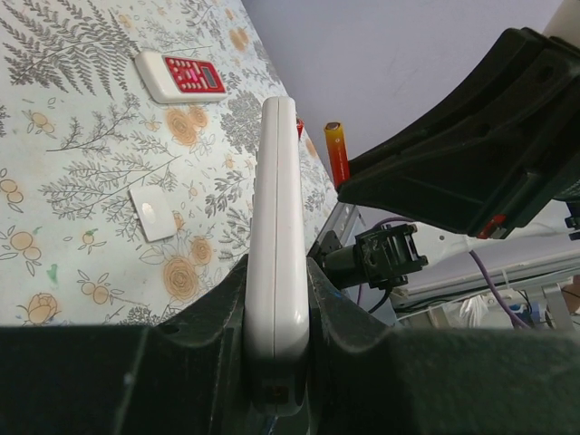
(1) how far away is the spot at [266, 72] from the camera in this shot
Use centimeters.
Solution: 65.8 centimeters
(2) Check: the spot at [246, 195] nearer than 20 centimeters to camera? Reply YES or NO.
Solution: NO
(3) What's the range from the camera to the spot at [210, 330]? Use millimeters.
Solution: 76 millimeters
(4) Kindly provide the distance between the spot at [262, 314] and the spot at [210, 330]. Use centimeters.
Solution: 1.4 centimeters
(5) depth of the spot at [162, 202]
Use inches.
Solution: 12.7 inches
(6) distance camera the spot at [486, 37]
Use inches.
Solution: 23.9 inches
